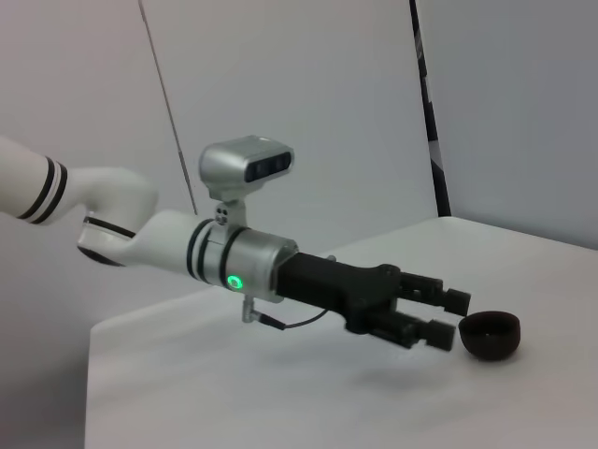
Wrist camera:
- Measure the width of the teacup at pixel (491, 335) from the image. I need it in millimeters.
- 48 mm.
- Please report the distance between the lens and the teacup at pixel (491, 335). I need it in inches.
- 19.8 in.
